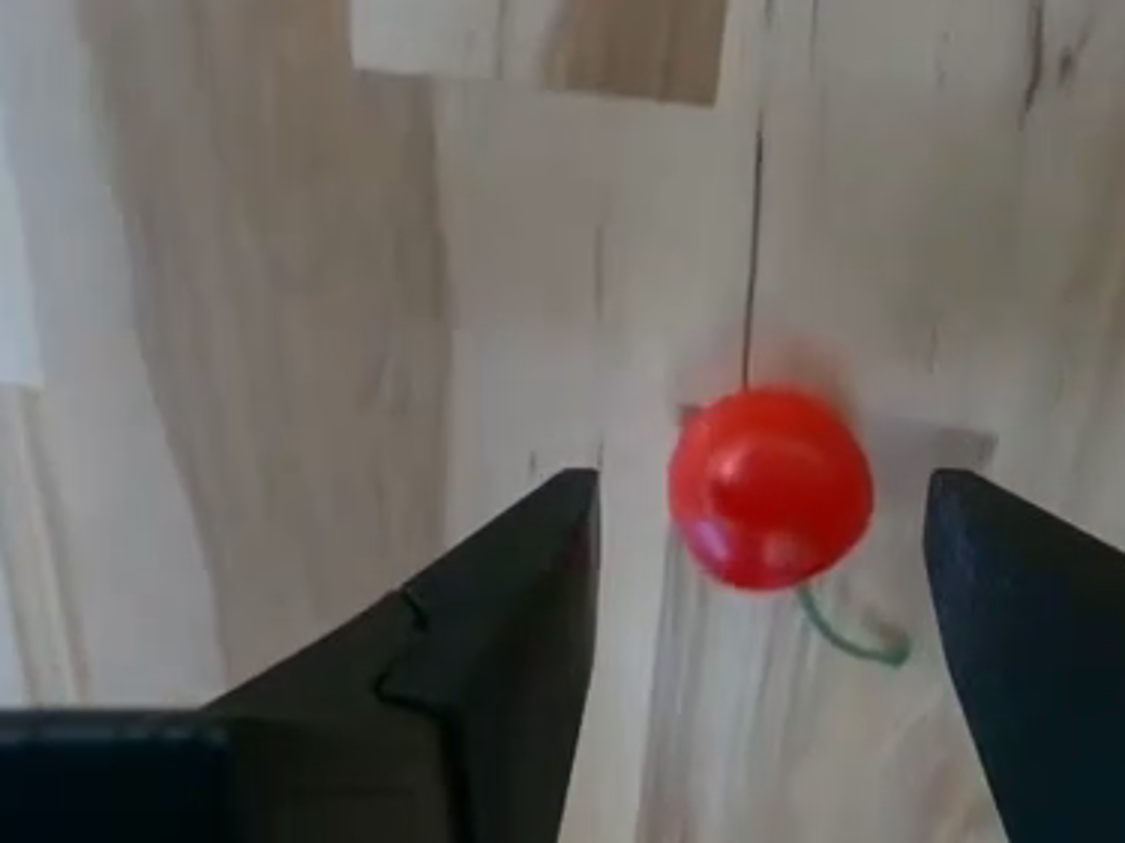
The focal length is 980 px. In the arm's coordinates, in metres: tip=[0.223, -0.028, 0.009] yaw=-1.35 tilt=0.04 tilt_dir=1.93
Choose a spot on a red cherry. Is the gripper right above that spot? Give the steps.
Red cherry: at (769, 481)
Spot straight below the gripper: (780, 476)
Error right in the picture ≈ -0.001 m
Error up in the picture ≈ -0.001 m
Picture right, in the arm's axes = (cos(yaw), sin(yaw)) = (cos(-1.35), sin(-1.35)) = (0.219, -0.976)
Picture up, in the arm's axes = (-sin(yaw), cos(yaw)) = (0.976, 0.219)
Move = error right × picture right + error up × picture up = -0.001 × (0.219, -0.976) + (-0.001) × (0.976, 0.219) = (-0.001, 0.001) m
Goal = tip + move = (0.223, -0.028) + (-0.001, 0.001) = (0.222, -0.027) m
Length of the move = √((-0.001)² + 0.001²) = 0.001 m
Lined up (within 0.02 m)? 0.001 < 0.02, so yes
